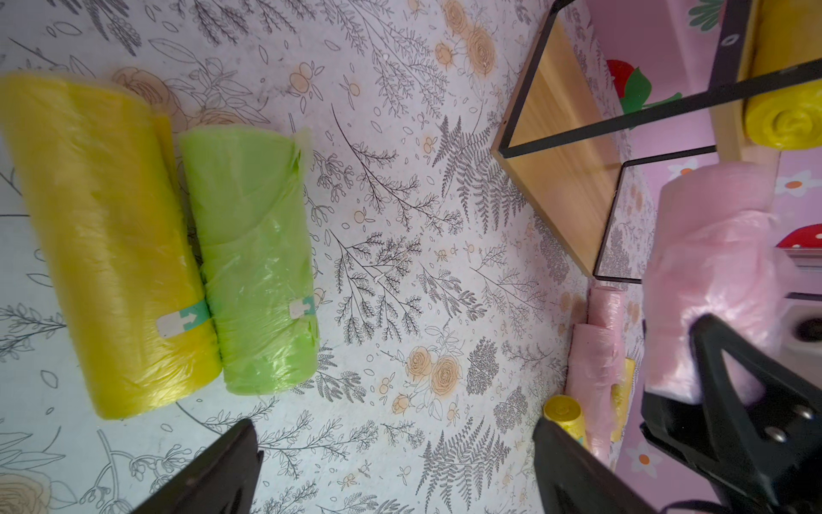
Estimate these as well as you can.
Operator: Robot self-check: advance 60 cm in gripper direction; still short of the pink roll at (592, 365)? Yes or no?
Robot: No.
Operator: Robot self-check: advance 6.6 cm in gripper direction; still short of the green roll at (244, 163)? Yes or no?
Robot: Yes.
Operator: Robot self-check: advance 10 cm in gripper direction; still short of the yellow roll at (87, 145)? Yes or no?
Robot: No.
Operator: In the image from the wrist camera, what shift lines the gripper up on the yellow roll at (87, 145)?
Robot: 12.0 cm to the left; 7.8 cm up.
Operator: From the jaws, how far left or right is the green roll at (244, 163)?
Robot: 7.8 cm to the left.
Operator: how much to nudge the hand left or right for the pink roll at (592, 365)
Robot: 27.4 cm to the right.
